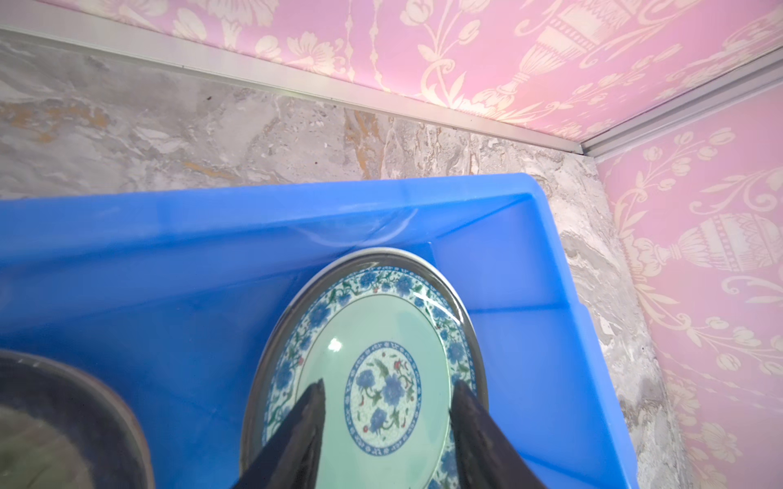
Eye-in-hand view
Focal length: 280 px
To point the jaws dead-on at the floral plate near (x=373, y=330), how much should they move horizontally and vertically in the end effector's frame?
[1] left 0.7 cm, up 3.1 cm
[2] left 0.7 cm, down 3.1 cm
2
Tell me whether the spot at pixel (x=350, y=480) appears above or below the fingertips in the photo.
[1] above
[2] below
2
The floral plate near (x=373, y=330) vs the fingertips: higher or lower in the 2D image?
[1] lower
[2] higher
2
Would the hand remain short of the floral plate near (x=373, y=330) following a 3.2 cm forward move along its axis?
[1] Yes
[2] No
1
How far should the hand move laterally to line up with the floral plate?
Left 0.7 cm.
